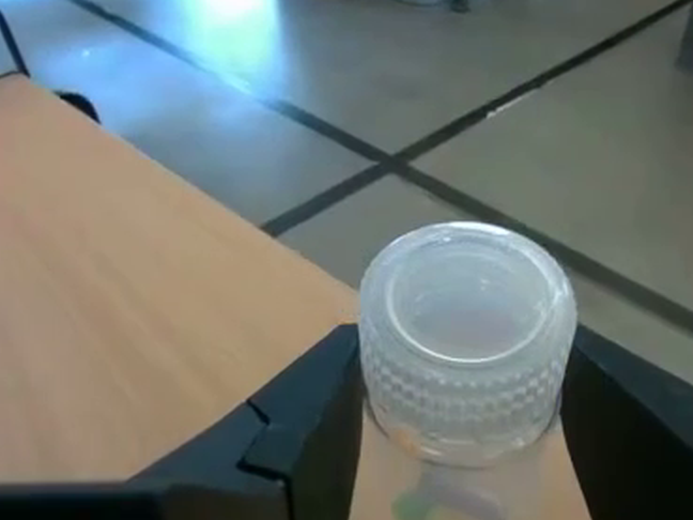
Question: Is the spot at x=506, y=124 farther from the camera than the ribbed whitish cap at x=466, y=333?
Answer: yes

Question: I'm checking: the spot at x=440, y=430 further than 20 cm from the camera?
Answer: no

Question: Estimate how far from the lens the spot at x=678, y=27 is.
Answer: 272.6 cm

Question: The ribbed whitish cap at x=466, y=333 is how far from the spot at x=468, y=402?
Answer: 0.9 cm

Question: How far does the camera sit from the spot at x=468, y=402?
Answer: 7.4 cm

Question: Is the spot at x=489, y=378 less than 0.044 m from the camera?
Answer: no

